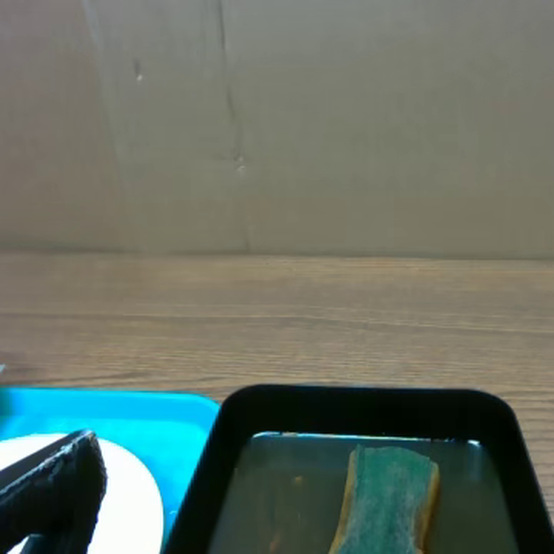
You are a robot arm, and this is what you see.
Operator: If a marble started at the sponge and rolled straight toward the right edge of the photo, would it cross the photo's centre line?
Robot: No.
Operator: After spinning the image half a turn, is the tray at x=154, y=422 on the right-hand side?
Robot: Yes.
